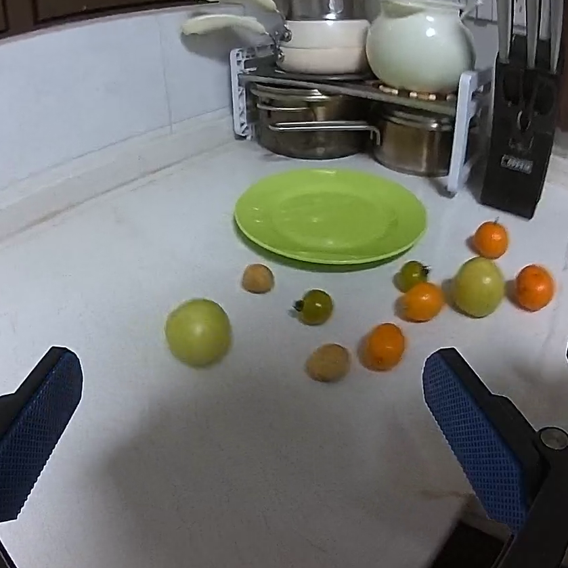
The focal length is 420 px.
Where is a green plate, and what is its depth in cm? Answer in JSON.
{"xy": [319, 216], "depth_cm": 48.7}
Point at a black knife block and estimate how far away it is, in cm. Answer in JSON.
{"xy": [526, 95], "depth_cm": 39.3}
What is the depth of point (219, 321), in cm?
29.9
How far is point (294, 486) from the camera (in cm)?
21.7
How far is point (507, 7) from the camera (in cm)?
34.8
